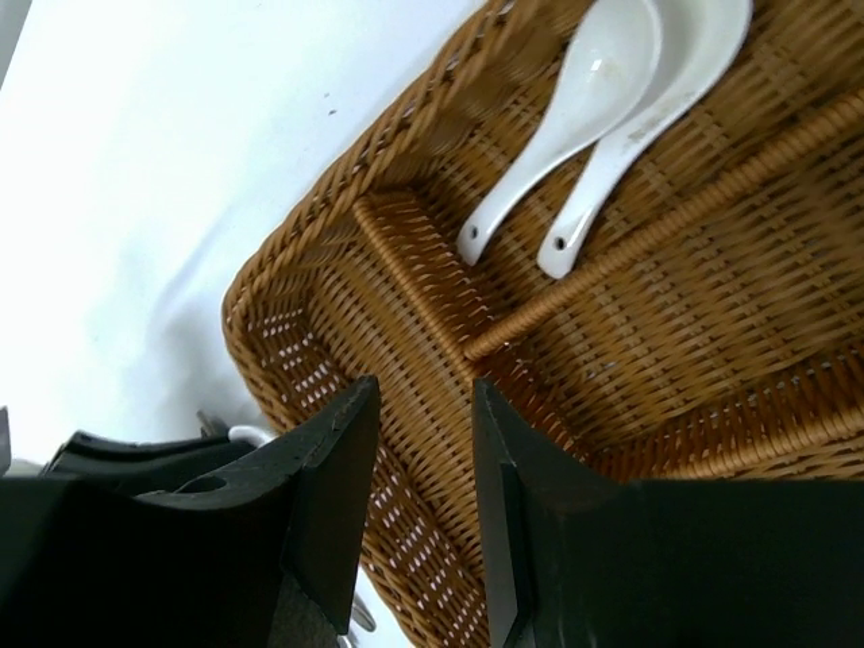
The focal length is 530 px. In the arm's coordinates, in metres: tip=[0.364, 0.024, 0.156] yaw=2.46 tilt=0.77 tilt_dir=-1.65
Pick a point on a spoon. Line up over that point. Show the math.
Spoon: pixel (613, 53)
Going straight down, the gripper lands at: (524, 324)
Error right in the picture ~ 0.021 m
Error up in the picture ~ 0.104 m
Picture right, in the arm's axes = (cos(yaw), sin(yaw)) = (cos(2.46), sin(2.46)) = (-0.777, 0.630)
Picture up, in the arm's axes = (-sin(yaw), cos(yaw)) = (-0.630, -0.777)
Move = error right * picture right + error up * picture up = 0.021 * (-0.777, 0.630) + 0.104 * (-0.630, -0.777) = (-0.082, -0.068) m
Goal = tip + move = (0.364, 0.024) + (-0.082, -0.068) = (0.282, -0.044) m
Length of the move = sqrt((-0.082)**2 + (-0.068)**2) = 0.107 m
Lined up already (within 0.02 m)? 0.107 >= 0.02, so no
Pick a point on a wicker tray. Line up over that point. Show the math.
Wicker tray: pixel (697, 347)
Going straight down, the gripper lands at: (524, 324)
Error right in the picture ~ 0.062 m
Error up in the picture ~ -0.016 m
Picture right, in the arm's axes = (cos(yaw), sin(yaw)) = (cos(2.46), sin(2.46)) = (-0.777, 0.630)
Picture up, in the arm's axes = (-sin(yaw), cos(yaw)) = (-0.630, -0.777)
Move = error right * picture right + error up * picture up = 0.062 * (-0.777, 0.630) + (-0.016) * (-0.630, -0.777) = (-0.038, 0.051) m
Goal = tip + move = (0.364, 0.024) + (-0.038, 0.051) = (0.326, 0.075) m
Length of the move = sqrt((-0.038)**2 + 0.051**2) = 0.064 m
Lined up already (within 0.02 m)? 0.064 >= 0.02, so no
